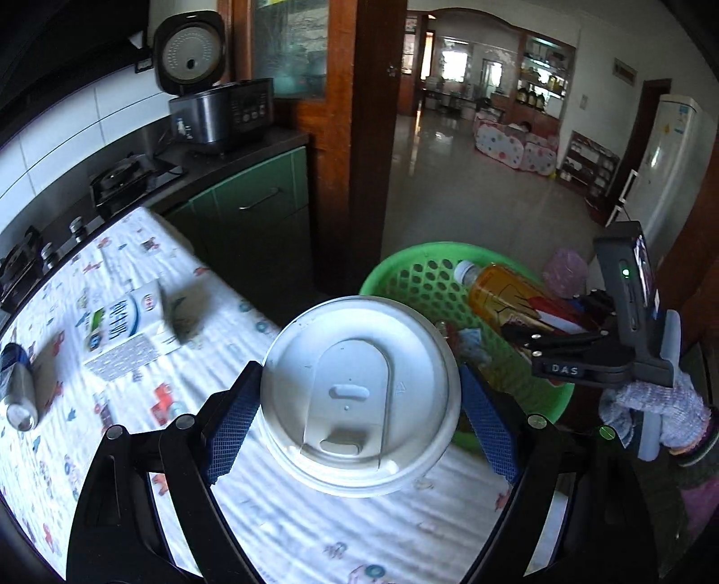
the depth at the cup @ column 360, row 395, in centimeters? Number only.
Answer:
9.6
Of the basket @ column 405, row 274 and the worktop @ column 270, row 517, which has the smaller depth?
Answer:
worktop
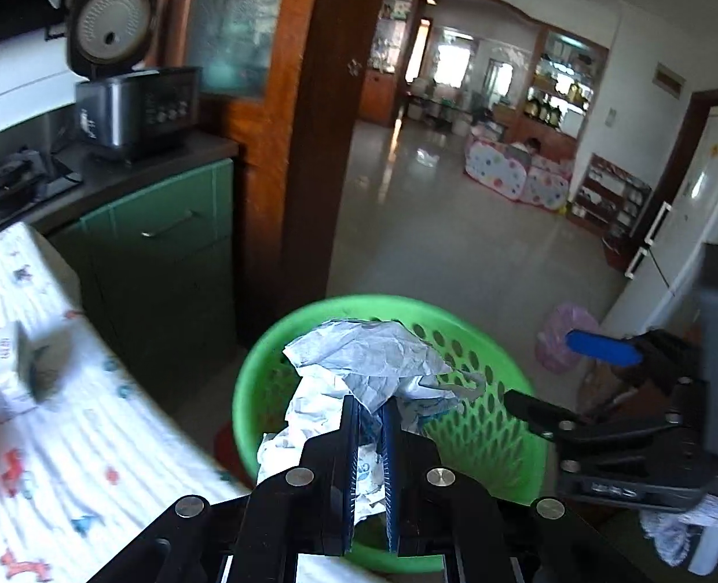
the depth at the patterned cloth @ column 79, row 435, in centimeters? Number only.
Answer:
17.6
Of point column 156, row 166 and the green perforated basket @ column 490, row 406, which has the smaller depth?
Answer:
green perforated basket @ column 490, row 406
